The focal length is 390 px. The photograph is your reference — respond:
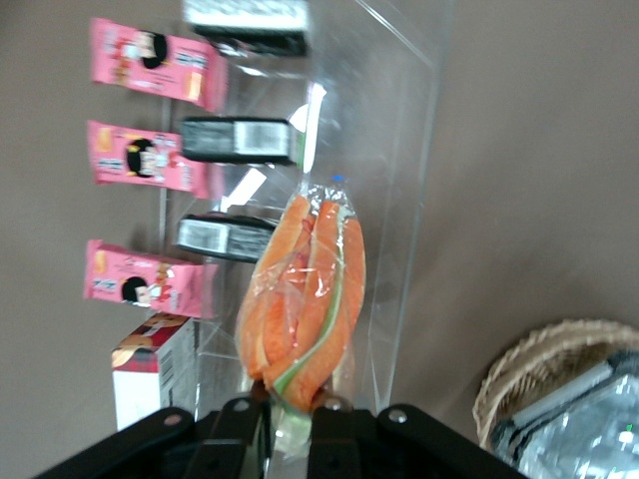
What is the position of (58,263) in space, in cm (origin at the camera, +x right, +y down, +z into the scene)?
(-30.3, 2.7, 43.4)

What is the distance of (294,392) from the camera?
12.2cm

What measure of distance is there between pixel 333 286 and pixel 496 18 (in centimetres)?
34.0

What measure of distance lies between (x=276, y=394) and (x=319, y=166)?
29.3cm

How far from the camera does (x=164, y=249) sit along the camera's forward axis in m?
0.418

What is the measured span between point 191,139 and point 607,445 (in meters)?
0.451

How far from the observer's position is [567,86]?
1.162ft

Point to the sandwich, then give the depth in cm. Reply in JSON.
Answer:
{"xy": [305, 303], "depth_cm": 13.9}

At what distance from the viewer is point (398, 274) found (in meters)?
0.400

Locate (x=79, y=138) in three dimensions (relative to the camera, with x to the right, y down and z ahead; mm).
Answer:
(-261, -109, 407)

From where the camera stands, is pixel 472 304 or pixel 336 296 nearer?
pixel 336 296

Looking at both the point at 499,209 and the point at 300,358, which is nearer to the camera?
the point at 300,358

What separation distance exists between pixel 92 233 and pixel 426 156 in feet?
1.210

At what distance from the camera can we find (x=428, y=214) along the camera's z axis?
1.269 ft

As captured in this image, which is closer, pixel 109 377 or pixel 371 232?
pixel 371 232

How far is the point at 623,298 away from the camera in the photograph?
38.3 centimetres

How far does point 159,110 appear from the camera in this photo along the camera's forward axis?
1.289ft

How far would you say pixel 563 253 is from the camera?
0.381m
